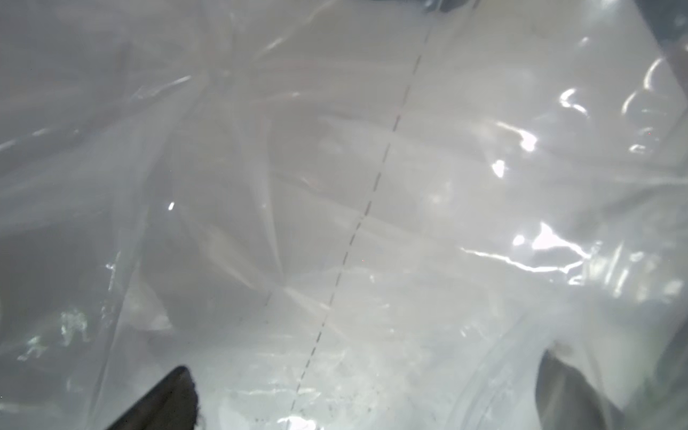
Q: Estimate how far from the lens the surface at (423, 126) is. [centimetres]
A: 25.1 cm
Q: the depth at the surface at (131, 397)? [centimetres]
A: 17.6 cm
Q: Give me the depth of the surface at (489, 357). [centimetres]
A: 24.0 cm
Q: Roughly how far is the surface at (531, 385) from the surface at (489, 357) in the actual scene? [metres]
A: 0.038 m
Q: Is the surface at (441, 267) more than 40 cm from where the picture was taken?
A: no
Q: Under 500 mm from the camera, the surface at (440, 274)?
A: yes
